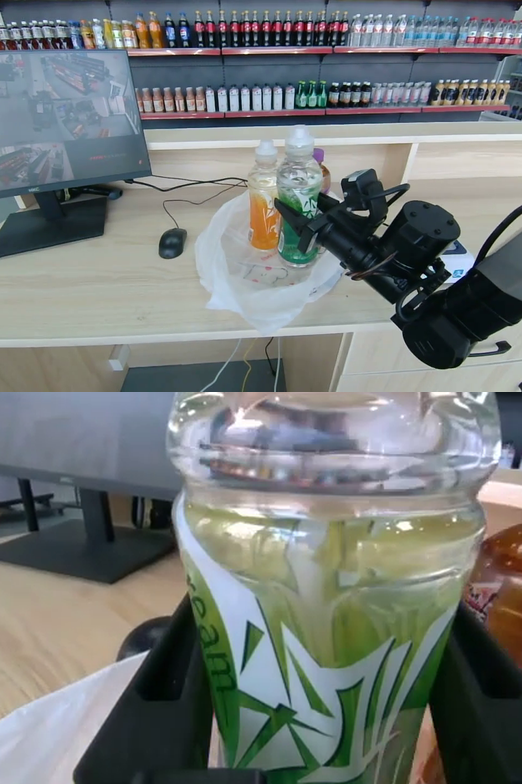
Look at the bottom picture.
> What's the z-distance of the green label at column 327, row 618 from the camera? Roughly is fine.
~0.07 m.
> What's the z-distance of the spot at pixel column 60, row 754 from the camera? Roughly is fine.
~0.20 m.
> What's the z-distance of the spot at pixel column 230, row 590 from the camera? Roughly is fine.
~0.07 m.
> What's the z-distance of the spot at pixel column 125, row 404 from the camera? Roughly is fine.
~0.53 m.
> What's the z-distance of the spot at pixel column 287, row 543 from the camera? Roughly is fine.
~0.07 m.
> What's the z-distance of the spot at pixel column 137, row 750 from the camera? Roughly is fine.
~0.07 m.
